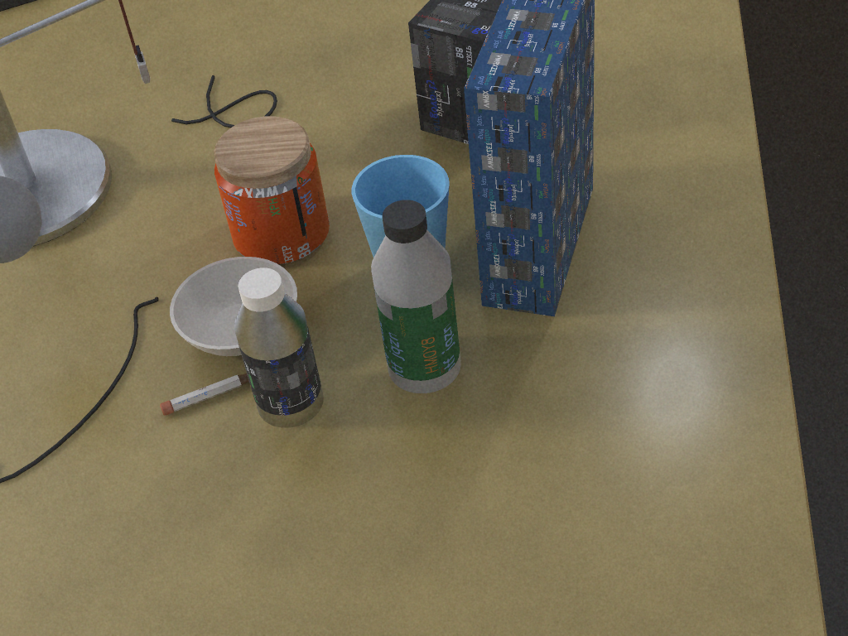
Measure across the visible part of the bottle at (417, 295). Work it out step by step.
True span ≈ 5.6 cm
Endpoints: (376, 300), (453, 292)
Span in pixels = √((453 − 376)² + (300 − 292)²) = 77 px
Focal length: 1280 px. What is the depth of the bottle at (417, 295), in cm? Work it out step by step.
Depth = focal length × true span ÷ span in pixels = 1280 × 5.6 ÷ 77 = 93.1 cm
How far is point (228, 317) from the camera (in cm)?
103.8
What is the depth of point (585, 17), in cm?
94.4
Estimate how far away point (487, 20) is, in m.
1.093
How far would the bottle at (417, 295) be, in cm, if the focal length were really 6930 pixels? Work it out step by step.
Depth = focal length × true span ÷ span in pixels = 6930 × 5.6 ÷ 77 = 504.0 cm
